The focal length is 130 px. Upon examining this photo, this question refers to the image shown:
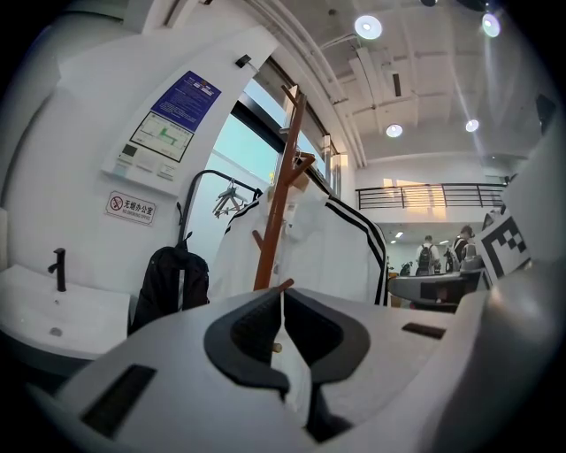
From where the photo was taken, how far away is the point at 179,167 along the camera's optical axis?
584 mm

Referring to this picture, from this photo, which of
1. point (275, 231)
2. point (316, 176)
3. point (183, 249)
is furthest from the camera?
point (316, 176)

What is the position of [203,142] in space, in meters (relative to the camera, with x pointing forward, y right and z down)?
(0.674, -0.473, -0.495)

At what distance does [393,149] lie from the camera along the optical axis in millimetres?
3770

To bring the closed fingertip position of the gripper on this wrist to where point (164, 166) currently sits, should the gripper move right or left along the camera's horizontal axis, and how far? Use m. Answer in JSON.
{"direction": "left", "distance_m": 0.603}

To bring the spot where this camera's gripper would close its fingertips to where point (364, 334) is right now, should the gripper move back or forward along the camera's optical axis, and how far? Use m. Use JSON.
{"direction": "back", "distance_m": 0.066}

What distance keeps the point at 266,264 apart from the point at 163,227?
0.63 metres

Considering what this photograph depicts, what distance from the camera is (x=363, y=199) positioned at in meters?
4.39

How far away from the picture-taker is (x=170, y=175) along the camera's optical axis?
1.799 ft

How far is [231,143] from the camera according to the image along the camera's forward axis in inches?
48.69

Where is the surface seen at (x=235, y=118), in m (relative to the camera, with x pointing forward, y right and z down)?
(1.254, -0.524, -1.203)

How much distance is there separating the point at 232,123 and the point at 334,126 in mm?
3397

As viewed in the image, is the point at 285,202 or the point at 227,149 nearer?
the point at 285,202

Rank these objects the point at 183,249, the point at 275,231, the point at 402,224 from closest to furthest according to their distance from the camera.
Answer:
the point at 275,231 < the point at 183,249 < the point at 402,224

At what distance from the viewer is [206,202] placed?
96.7 cm

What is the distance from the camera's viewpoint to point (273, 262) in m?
0.28

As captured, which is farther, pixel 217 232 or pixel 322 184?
pixel 322 184

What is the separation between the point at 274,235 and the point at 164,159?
2.353ft

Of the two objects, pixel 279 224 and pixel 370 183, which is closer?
pixel 279 224

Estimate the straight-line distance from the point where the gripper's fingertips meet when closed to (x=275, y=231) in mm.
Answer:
183

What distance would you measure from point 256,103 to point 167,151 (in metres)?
1.36

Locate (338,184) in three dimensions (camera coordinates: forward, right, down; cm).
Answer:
(397.7, 180.2, -123.2)

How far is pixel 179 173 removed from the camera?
0.59 meters

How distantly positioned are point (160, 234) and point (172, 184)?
0.26m

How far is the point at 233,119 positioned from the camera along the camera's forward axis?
1.23 m

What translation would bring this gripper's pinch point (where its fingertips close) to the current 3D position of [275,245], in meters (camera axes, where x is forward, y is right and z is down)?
(0.177, -0.021, -0.005)

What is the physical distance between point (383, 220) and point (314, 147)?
3.30m
